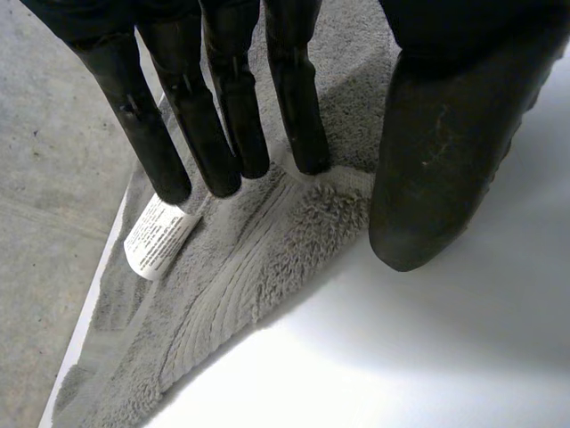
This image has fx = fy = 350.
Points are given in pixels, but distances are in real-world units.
Operator: Compute the norm of the vector from the point at <88, 276> to the point at <41, 384>.
Robot: 6.6 in.
Operator: Looking at this photo, is the point at <48, 118> farther from the camera than the point at <41, 384>? (yes/no)
Robot: Yes.
Operator: Checking: how far is the point at <59, 346> from my camera right now?
Robot: 21.0 in.
Operator: Please compute the straight-line distance between the point at <5, 219> and the point at <68, 207>.
Robot: 3.4 in.
Operator: Give an estimate of the distance between the point at <59, 346> and the point at <48, 118>.
Robot: 15.5 in.
Operator: Determine whether the point at <88, 300> is positioned at a distance of less than 41 in from the camera. (yes/no)
Robot: Yes.
